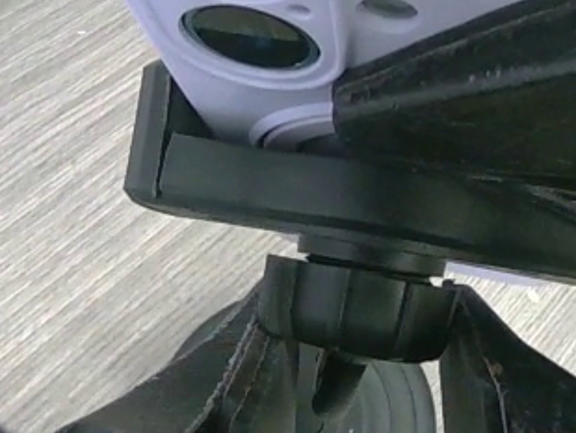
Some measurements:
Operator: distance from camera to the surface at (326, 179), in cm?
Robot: approx. 10.6 centimetres
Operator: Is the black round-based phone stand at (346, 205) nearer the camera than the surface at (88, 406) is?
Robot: yep
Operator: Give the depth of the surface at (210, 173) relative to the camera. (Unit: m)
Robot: approx. 0.108 metres
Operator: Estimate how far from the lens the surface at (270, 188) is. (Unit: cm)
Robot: approx. 10.7 centimetres
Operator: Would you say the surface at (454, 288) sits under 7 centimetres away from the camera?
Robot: nope
